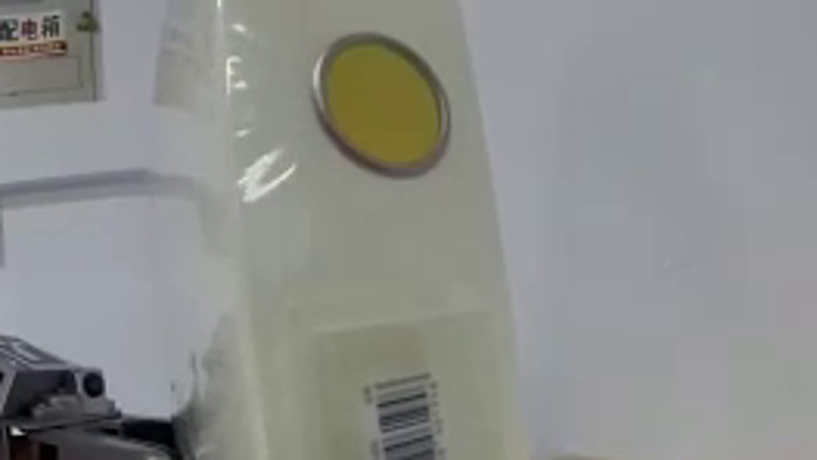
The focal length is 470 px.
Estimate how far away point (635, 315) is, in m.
0.531
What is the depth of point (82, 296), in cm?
93.2
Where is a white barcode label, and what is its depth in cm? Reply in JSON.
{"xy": [411, 458], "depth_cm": 9.5}
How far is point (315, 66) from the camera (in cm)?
9.4
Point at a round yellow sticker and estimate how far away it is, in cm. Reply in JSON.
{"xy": [383, 107], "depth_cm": 9.8}
